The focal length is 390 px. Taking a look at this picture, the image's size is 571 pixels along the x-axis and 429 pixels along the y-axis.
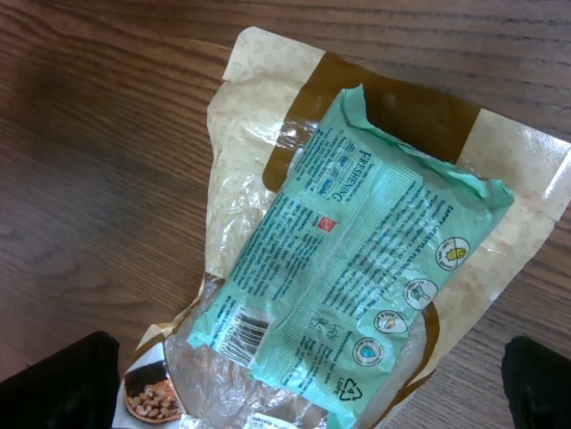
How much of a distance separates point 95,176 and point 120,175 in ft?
0.072

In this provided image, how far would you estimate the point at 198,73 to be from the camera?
0.199 meters

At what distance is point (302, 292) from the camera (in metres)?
0.149

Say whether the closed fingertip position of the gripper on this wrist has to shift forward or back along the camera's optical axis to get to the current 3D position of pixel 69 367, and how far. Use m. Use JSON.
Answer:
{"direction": "back", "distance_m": 0.018}

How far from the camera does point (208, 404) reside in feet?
0.659

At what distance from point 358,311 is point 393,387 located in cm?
5.2

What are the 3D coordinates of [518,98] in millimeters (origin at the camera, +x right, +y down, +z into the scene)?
(87, -44, 137)

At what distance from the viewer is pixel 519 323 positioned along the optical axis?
15.6cm

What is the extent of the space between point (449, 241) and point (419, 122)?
0.053 meters

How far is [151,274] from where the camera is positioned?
25.2 cm

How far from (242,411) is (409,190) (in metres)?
0.139

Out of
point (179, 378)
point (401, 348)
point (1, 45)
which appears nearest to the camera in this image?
point (401, 348)

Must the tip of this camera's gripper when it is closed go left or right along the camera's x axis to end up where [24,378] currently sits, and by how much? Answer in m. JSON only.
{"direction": "left", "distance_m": 0.053}

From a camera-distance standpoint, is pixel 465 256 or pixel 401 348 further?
pixel 401 348

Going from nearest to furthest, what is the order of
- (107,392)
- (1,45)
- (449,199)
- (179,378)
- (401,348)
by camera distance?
(107,392) → (449,199) → (401,348) → (179,378) → (1,45)

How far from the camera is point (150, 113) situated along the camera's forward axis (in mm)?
221

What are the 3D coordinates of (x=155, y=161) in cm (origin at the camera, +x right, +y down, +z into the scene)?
(-7.4, -3.0, 22.7)

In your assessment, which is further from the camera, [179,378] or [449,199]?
[179,378]

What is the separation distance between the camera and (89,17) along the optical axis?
224 mm

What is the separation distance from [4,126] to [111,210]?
10.7cm

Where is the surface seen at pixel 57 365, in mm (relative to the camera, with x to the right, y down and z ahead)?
(-42, 28, 75)

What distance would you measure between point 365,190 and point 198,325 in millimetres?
88

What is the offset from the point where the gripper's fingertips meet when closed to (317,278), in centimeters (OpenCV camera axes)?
(0.4, -1.0, 5.3)

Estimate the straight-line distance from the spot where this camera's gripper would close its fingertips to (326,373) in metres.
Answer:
0.066

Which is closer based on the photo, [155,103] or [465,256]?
[465,256]

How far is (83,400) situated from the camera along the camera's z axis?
0.272ft

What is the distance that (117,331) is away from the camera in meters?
0.284
